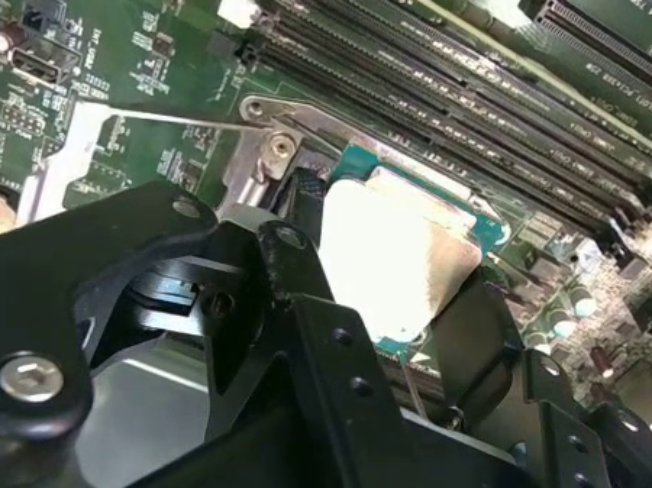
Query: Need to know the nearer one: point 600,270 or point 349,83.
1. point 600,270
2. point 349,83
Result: 2
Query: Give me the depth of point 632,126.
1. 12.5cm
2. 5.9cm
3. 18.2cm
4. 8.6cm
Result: 3
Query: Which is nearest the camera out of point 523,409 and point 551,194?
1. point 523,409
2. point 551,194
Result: 1
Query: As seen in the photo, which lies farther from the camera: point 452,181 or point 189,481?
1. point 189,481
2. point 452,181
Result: 2
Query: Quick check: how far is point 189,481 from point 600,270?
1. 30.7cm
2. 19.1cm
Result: 2
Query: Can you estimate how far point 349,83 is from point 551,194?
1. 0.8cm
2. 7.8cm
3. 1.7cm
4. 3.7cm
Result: 2
